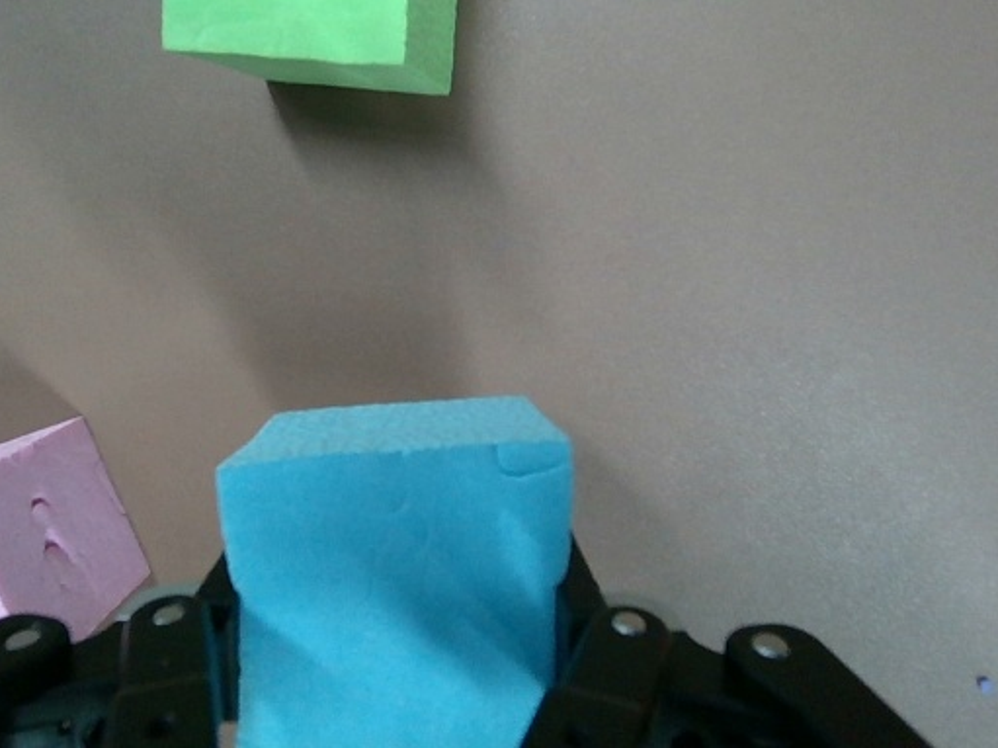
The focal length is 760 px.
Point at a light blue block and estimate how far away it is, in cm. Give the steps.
Position in the image: (397, 534)
Opposite edges: (231, 572), (563, 572)
Size in the image = 563 - 231 = 332 px
Real size: about 5.4 cm
Distance = focal length * real size / size in the image = 760 * 5.4 / 332 = 12.4 cm
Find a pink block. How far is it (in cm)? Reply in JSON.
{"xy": [18, 528], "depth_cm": 22.6}
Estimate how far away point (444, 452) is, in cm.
12.2
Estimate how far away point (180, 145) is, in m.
0.25
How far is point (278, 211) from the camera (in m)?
0.24
